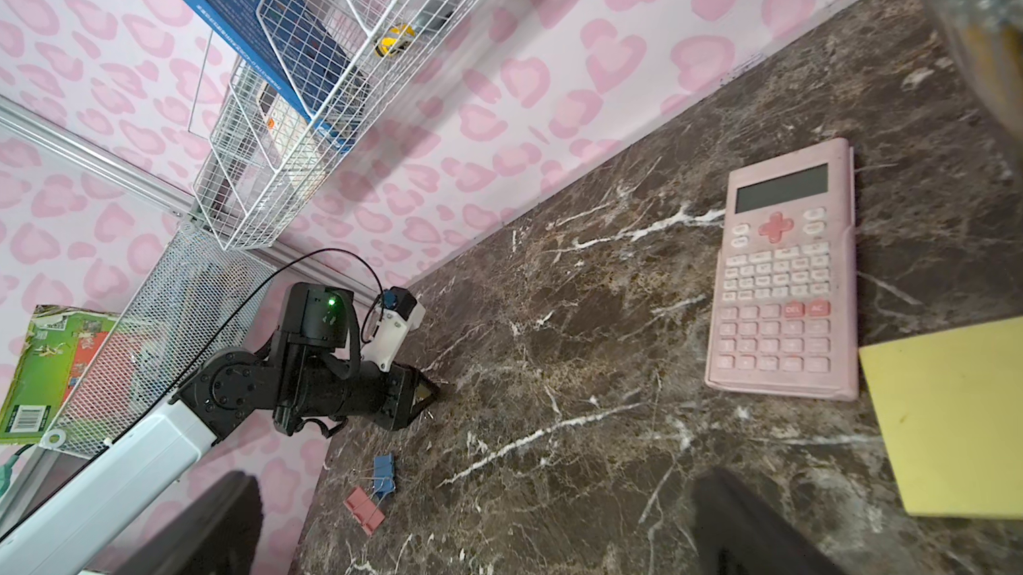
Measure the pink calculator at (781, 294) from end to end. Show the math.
Real size ≈ 16.1 cm
Edges: (781, 156), (781, 394)
Size in pixels = 394 − 156 = 238 px
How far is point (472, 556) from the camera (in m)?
0.427
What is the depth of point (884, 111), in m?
0.302
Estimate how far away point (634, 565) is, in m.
0.302
